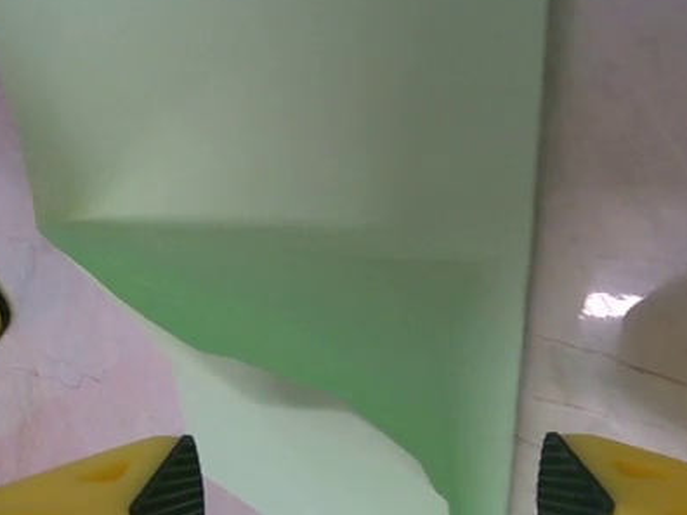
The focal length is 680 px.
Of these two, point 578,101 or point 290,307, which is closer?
point 578,101

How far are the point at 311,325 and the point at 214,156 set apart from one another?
0.126 feet

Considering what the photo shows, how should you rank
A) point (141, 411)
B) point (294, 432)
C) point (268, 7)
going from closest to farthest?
point (268, 7) < point (294, 432) < point (141, 411)

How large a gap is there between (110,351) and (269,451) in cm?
6.6

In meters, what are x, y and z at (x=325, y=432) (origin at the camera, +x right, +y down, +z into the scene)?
(-0.004, 0.038, 0.153)

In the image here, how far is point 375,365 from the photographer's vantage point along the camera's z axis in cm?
13.1

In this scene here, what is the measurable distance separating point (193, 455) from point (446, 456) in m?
0.055

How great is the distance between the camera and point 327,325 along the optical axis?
13.4cm

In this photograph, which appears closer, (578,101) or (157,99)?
(578,101)

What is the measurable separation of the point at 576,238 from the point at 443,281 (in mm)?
25

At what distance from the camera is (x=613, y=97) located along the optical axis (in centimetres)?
8.1

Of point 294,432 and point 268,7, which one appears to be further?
point 294,432

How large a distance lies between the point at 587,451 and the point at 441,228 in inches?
1.54

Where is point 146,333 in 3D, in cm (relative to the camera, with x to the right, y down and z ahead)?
(-5.3, 2.1, 18.8)

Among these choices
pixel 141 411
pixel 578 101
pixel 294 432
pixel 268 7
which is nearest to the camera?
pixel 578 101

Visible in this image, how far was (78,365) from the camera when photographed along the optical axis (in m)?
0.230

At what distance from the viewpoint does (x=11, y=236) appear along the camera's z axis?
0.719ft

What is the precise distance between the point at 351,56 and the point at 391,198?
0.076 feet

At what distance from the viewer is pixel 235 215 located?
137 mm

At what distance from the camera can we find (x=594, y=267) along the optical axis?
0.093 meters

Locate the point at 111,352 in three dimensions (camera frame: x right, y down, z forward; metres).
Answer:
(-0.069, 0.028, 0.208)

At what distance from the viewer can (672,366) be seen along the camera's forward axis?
9.3cm

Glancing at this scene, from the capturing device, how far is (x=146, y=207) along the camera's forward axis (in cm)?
15.9
